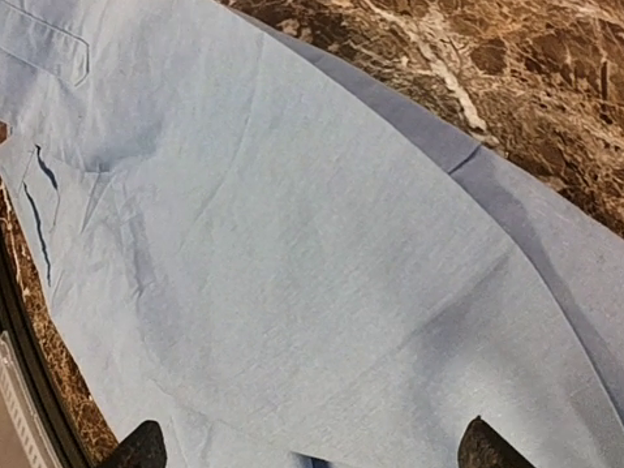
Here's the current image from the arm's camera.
Please determine how far apart the surface at 280,196 and the surface at 375,343 are. No need to be exact.
76 mm
Measure the straight-line distance from the surface at 338,344 to the surface at 374,325. No need to be exact.
18 mm
Estimate depth: the surface at 46,374. No need to be exact.
333 mm
